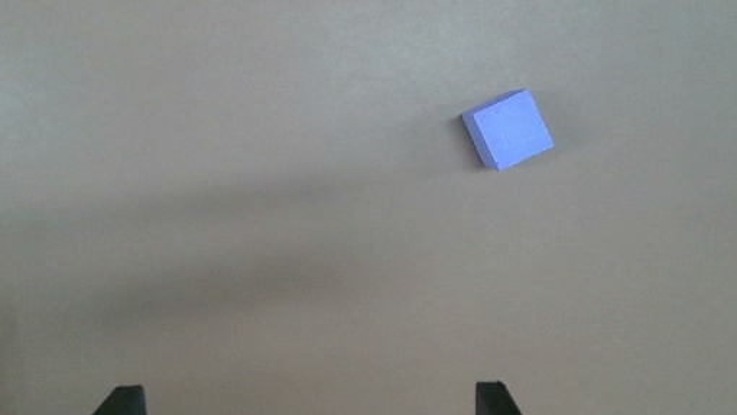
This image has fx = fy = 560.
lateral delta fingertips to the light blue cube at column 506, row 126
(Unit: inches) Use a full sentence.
The sideways correction needed to align the end effector with the light blue cube at column 506, row 126 is 6.4 in right.
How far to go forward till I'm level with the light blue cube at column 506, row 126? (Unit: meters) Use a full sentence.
The remaining forward travel before the fingers are even with the light blue cube at column 506, row 126 is 0.378 m.
